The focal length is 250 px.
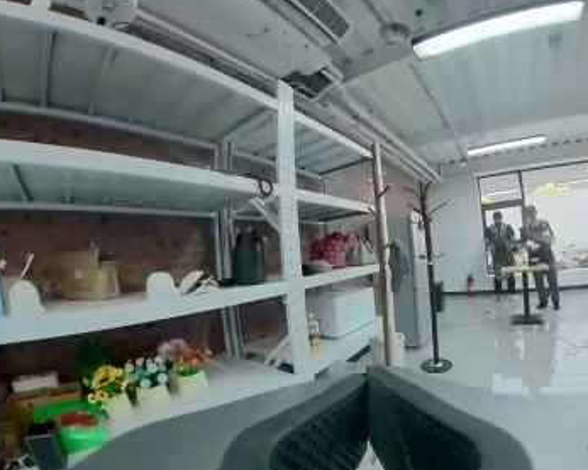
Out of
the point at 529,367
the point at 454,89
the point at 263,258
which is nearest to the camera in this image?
the point at 263,258

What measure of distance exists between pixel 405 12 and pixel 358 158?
1.20m

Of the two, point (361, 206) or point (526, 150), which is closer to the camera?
point (361, 206)

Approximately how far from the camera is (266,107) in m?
1.15

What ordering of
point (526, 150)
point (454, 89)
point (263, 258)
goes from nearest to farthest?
point (263, 258)
point (454, 89)
point (526, 150)

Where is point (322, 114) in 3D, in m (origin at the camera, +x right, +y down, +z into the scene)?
(0.238, -1.163, 2.367)

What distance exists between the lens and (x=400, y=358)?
72.50 inches

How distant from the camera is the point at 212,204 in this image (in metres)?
1.30

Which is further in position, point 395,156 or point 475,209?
point 475,209

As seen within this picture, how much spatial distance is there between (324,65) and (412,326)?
2547mm

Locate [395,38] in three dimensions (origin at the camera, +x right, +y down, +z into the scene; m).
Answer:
(0.571, -1.282, 1.338)

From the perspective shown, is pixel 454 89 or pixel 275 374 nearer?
pixel 275 374

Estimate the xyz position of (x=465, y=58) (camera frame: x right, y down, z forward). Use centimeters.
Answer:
(149.8, -173.6, 181.0)

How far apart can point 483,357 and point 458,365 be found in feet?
1.02

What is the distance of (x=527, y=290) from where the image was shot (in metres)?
2.33

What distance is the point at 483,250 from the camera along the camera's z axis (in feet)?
13.71

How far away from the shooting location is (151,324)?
1.28 meters

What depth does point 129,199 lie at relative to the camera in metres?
1.11

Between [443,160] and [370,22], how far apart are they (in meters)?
3.77

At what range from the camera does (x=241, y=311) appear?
1.65 m

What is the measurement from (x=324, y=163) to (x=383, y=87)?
1.31m

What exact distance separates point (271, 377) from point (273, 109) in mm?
1217

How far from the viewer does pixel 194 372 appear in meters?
1.00
